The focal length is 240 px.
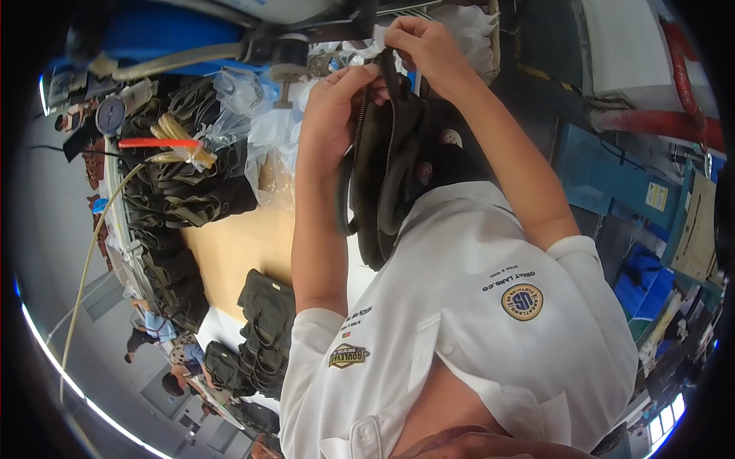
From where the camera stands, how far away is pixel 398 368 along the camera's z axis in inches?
7.30

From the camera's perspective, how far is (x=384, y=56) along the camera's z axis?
0.691 ft

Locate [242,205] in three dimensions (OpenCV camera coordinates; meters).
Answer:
(-0.344, -0.044, 0.552)

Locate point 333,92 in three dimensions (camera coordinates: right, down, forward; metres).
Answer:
(-0.041, -0.131, 0.211)

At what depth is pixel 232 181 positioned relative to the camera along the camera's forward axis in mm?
516

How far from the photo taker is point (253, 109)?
349 mm

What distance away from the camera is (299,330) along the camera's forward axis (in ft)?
0.93

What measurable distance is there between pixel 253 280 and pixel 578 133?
5.346ft

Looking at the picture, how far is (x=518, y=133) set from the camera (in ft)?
0.72

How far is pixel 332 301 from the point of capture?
331mm

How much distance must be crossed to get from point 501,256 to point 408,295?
4.81 inches

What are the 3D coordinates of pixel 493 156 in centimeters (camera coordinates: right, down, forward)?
(15.2, -8.4, 26.5)

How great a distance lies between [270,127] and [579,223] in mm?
1532

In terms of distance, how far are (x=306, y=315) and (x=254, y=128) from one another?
335 millimetres

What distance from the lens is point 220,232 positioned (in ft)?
2.22

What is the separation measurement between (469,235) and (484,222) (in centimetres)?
4.3

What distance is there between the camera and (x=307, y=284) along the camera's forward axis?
0.32 metres

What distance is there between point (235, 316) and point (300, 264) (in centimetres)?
78.8
